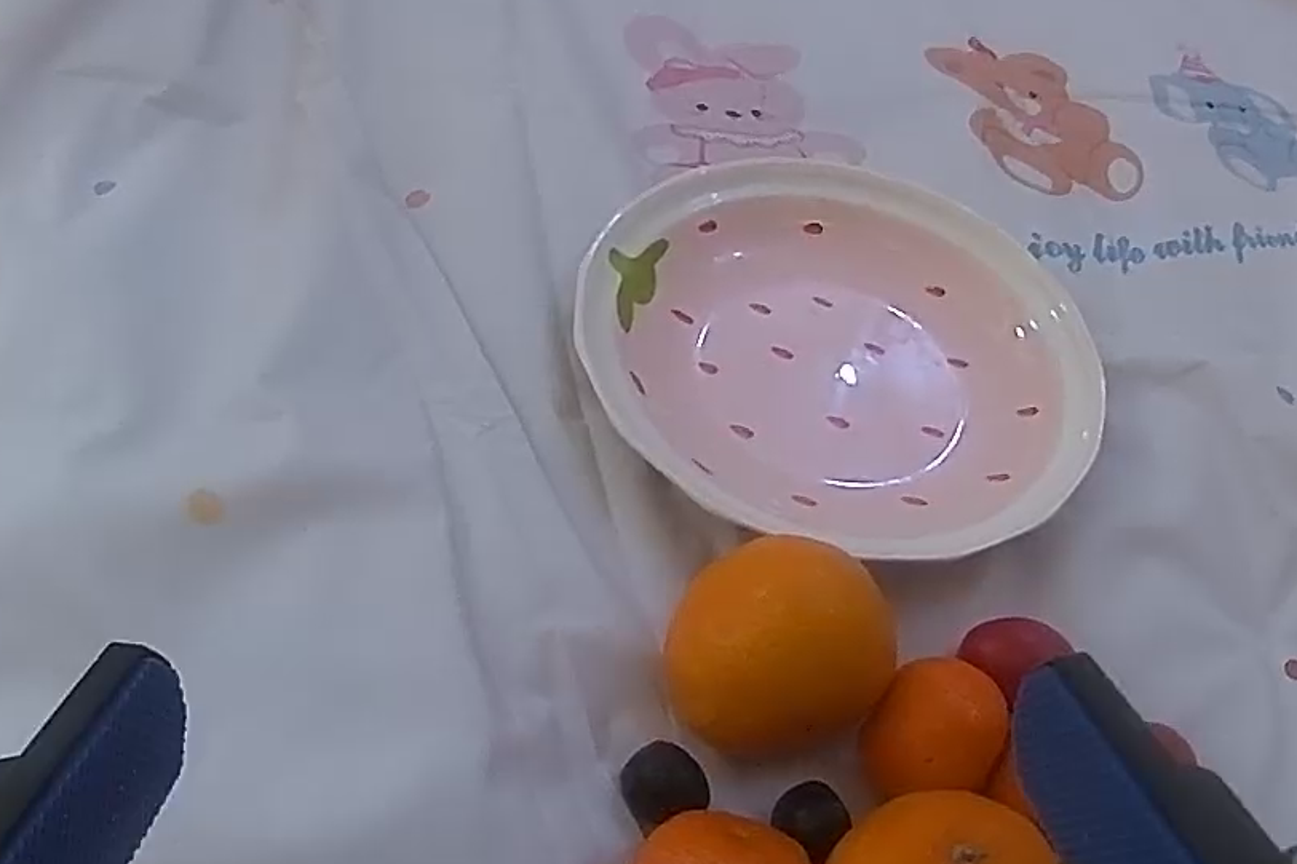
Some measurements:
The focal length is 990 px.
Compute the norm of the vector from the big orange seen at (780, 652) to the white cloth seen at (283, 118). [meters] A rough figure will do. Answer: That's roughly 0.31 meters.
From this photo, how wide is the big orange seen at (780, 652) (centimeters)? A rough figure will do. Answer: That'd be about 6 centimeters.
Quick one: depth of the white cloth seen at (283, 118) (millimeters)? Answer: Maybe 412 millimeters.
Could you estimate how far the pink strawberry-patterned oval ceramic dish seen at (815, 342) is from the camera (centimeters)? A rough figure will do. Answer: The pink strawberry-patterned oval ceramic dish seen at (815, 342) sits about 37 centimeters away.
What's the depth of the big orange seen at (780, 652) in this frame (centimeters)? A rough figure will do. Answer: About 24 centimeters from the camera.
